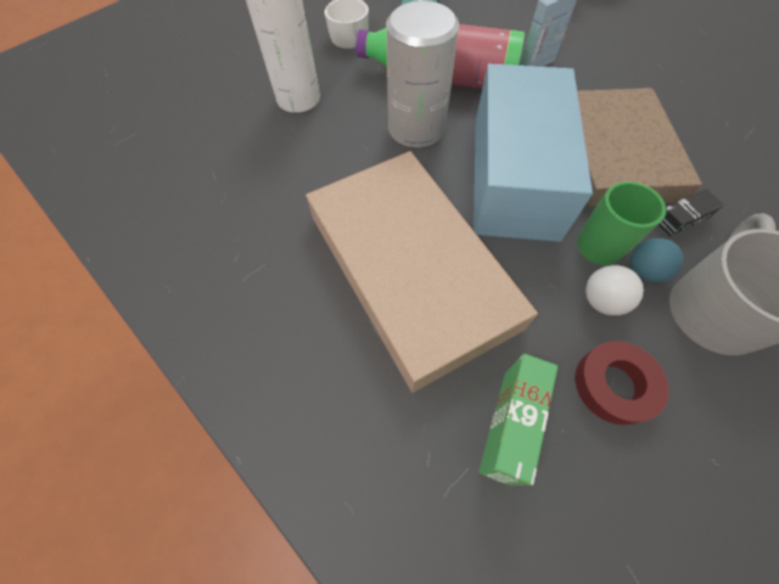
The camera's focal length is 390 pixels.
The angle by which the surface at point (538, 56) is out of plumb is 1°.
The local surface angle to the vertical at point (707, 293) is 1°.
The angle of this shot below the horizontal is 63°.
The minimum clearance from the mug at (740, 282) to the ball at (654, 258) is 0.7 centimetres.
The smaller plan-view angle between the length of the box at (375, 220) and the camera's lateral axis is 61°.
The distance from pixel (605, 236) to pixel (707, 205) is 13.0 centimetres.
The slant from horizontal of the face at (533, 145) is 0°.
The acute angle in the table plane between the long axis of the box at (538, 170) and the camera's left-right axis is 84°.
